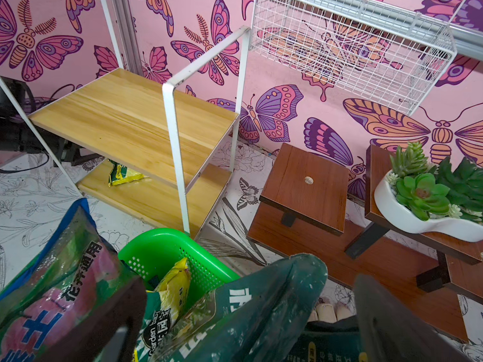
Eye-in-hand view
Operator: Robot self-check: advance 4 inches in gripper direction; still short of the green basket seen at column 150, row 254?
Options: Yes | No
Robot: Yes
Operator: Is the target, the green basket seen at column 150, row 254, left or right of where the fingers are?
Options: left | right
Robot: left
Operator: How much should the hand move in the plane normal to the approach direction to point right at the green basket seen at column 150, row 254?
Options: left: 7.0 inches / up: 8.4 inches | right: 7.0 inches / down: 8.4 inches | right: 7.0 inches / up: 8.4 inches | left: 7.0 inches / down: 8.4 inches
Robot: left: 7.0 inches / down: 8.4 inches
